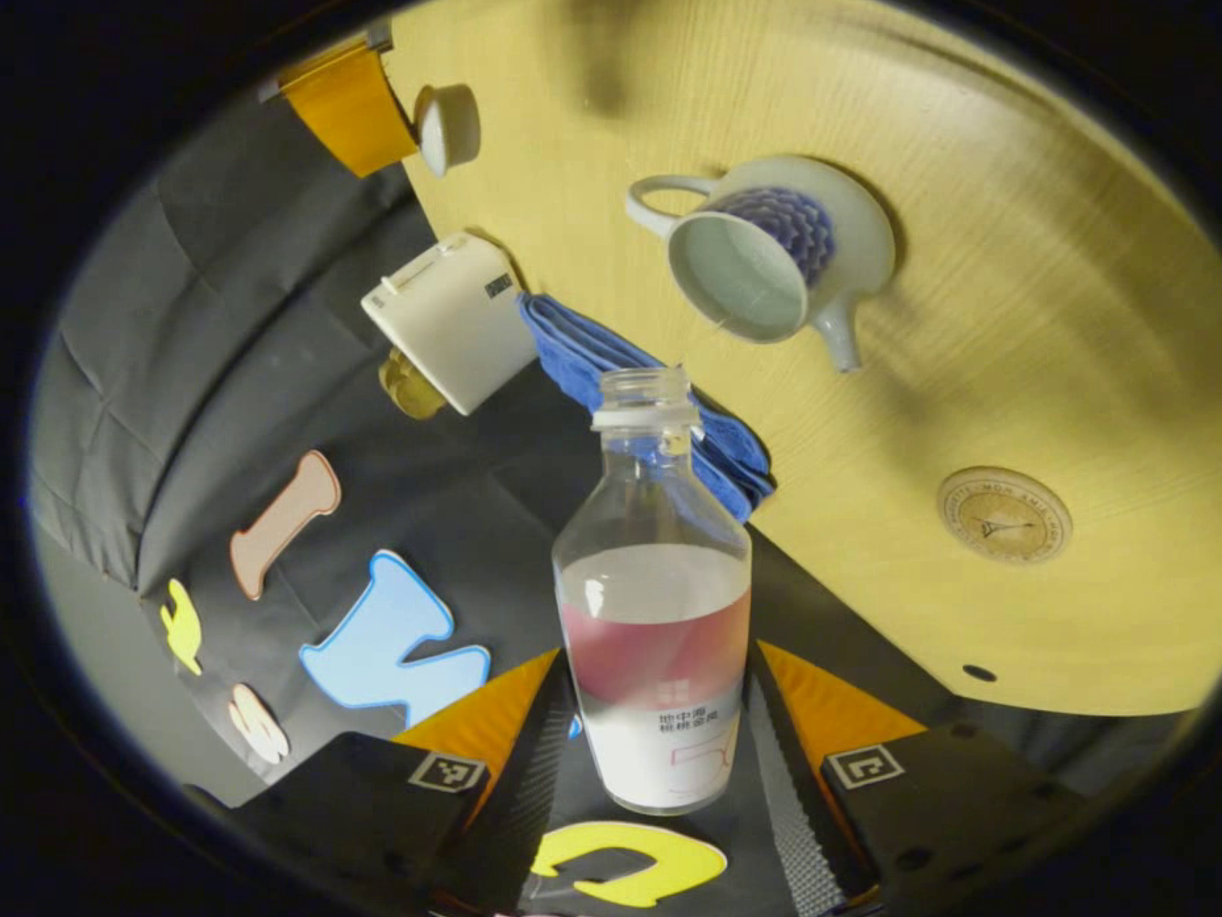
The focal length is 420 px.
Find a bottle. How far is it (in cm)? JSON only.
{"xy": [649, 547], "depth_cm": 10.3}
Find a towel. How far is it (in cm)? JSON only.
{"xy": [578, 345], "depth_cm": 42.1}
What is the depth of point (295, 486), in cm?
42.8
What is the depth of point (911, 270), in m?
0.145
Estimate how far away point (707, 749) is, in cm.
10.7
